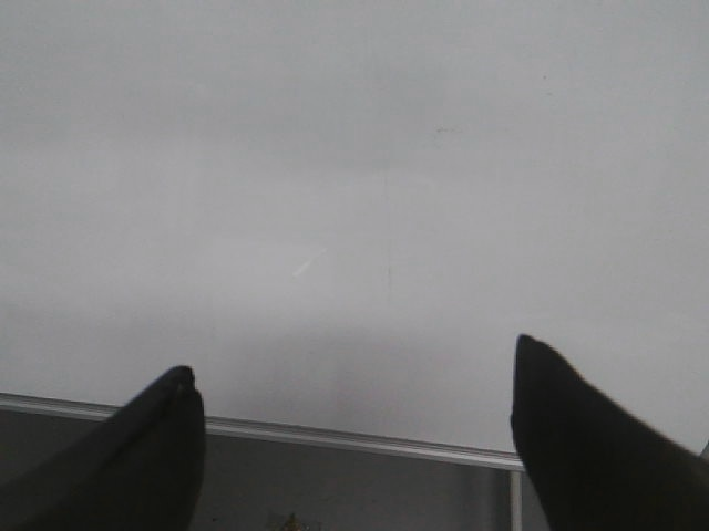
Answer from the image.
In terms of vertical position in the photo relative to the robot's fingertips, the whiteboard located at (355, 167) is further up.
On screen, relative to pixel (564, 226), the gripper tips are lower.
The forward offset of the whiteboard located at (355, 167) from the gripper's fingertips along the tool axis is 20 cm.
